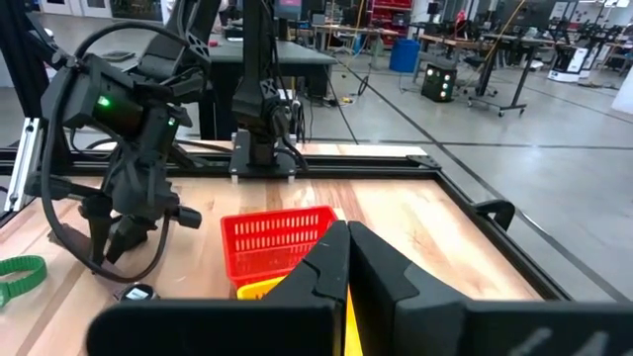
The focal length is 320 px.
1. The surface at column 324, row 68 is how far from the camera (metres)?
1.27 m
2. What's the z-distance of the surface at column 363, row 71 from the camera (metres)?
5.59 m
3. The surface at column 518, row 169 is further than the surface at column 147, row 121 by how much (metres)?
2.56 m
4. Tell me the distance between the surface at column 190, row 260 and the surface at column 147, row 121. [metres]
0.19 m
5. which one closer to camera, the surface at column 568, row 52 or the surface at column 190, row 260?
the surface at column 190, row 260
